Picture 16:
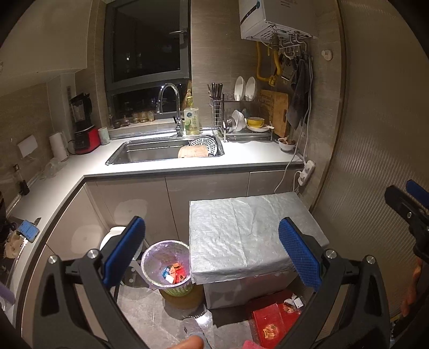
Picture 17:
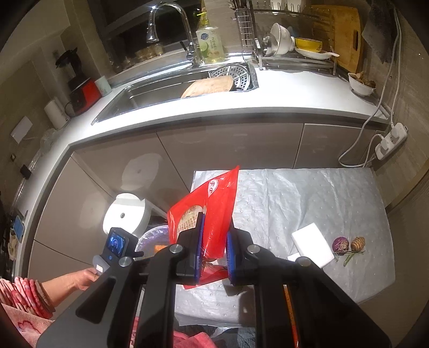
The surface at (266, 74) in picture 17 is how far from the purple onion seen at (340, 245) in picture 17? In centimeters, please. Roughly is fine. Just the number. 60
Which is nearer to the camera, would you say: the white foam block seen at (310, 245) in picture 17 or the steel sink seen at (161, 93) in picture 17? white foam block
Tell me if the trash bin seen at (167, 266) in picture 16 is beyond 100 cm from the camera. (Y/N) N.
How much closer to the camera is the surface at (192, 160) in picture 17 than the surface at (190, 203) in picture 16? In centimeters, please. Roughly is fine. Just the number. 22
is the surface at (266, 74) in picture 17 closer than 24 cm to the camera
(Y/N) N.
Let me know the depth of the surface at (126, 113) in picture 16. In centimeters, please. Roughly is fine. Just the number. 130
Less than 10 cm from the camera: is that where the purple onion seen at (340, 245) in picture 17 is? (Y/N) N.
